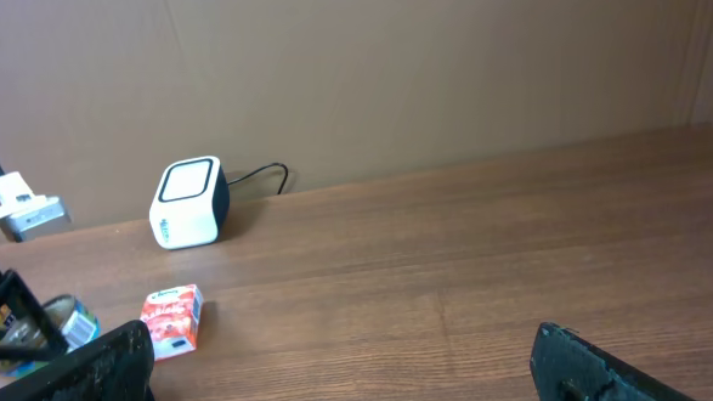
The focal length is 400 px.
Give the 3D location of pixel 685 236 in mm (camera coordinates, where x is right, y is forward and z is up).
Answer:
(314, 385, -34)

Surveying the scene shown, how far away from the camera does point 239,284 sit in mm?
438

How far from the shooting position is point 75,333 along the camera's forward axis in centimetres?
31.6

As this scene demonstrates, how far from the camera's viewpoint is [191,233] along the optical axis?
52.6cm

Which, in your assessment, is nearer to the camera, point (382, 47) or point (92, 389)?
point (92, 389)

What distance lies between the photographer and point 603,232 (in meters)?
0.412

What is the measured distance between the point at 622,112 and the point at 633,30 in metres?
0.118

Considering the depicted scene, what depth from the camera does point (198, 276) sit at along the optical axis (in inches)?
18.41

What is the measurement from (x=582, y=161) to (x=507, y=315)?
33.2 centimetres

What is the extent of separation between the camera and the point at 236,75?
22.59 inches

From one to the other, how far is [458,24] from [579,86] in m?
0.209

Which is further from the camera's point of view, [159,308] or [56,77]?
[56,77]

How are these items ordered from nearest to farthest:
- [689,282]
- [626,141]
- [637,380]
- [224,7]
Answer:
[637,380], [689,282], [224,7], [626,141]

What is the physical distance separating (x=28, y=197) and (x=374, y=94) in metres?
0.438

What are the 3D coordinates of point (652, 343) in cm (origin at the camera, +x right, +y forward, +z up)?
(21.3, 29.0, -10.3)

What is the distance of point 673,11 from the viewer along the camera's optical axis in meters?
0.554

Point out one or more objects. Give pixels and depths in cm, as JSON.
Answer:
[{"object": "plain brown wall", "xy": [443, 63], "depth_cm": 57.5}]

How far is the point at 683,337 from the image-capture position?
11.43 inches
